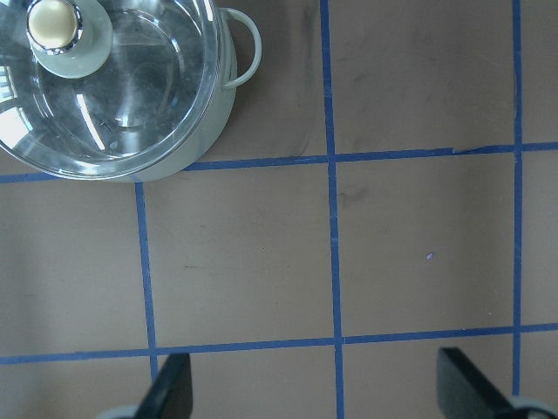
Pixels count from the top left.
Q1. Hey, is the lid within 0.2m of your fingertips right now? Yes or no?
A1. no

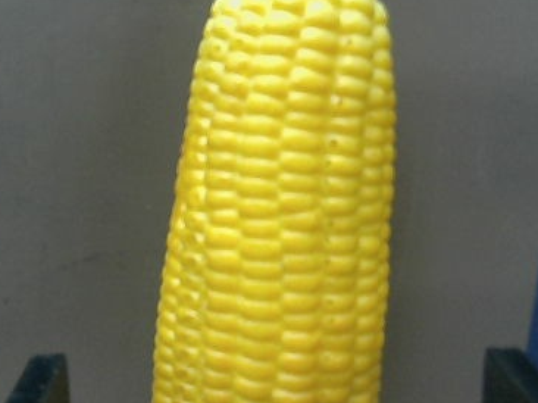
Q2. Hey, is the corn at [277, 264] within 0.02m of your fingertips right now? Yes or no?
A2. no

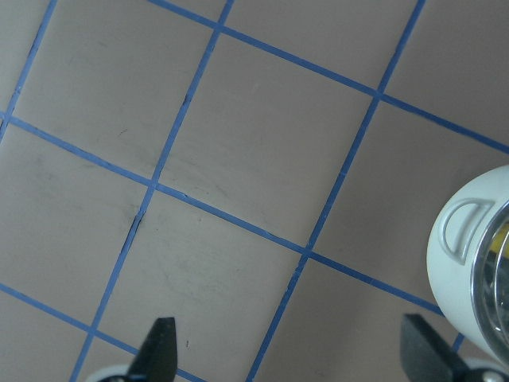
Q3. Hey, is the lid within 0.5m of your fingertips right now? Yes or no?
A3. yes

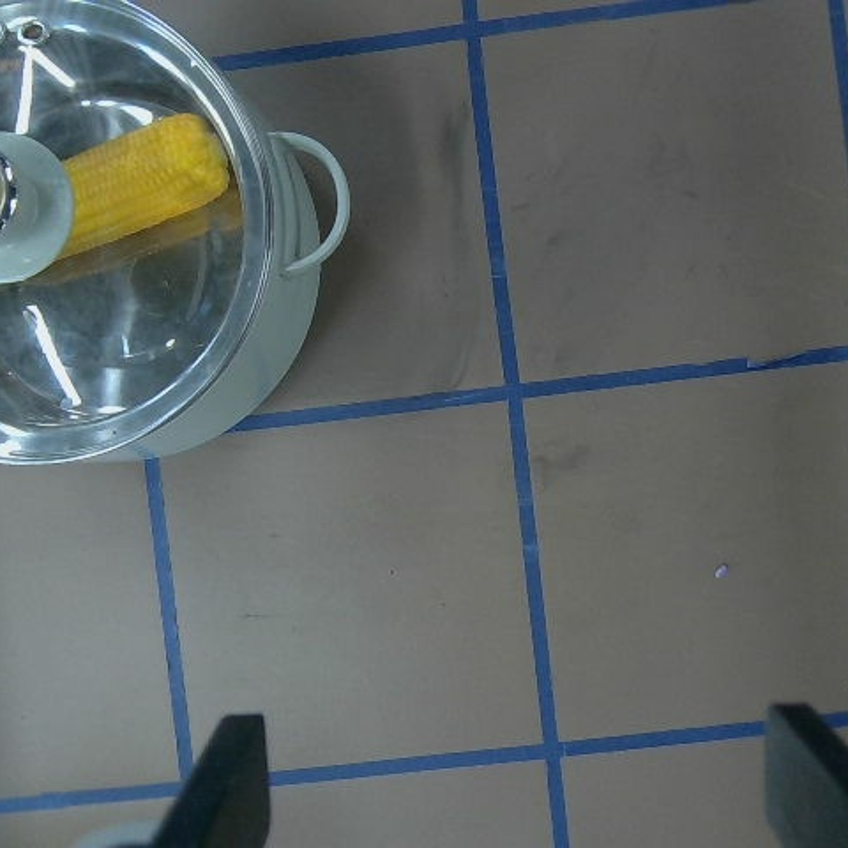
Q4. Hey, is the lid within 0.32m of your fingertips right now? Yes or no?
A4. no

